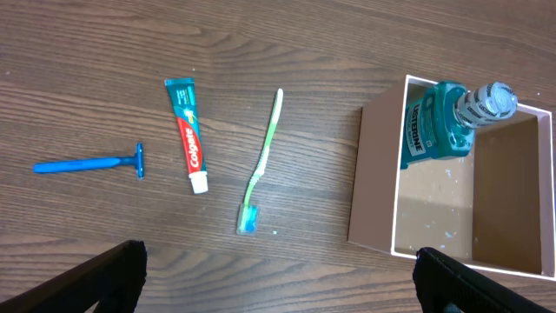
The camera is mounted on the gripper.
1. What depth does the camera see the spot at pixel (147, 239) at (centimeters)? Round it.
approx. 32cm
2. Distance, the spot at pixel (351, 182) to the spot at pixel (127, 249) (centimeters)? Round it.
approx. 32cm
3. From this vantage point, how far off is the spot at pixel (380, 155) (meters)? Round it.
approx. 0.32m
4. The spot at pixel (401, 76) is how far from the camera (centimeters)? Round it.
approx. 42cm
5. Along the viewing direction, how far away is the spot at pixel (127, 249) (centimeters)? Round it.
approx. 8cm
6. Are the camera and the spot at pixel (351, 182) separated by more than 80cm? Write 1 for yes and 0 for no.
0
